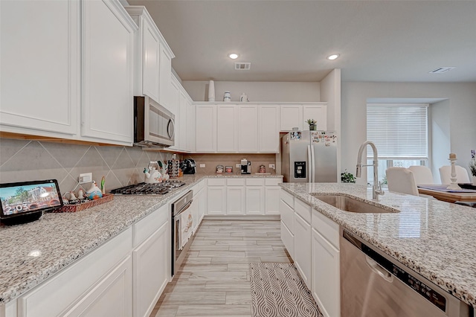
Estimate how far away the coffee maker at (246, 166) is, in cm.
440.2
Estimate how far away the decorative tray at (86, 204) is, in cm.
127.1
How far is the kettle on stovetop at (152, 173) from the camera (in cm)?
246.9
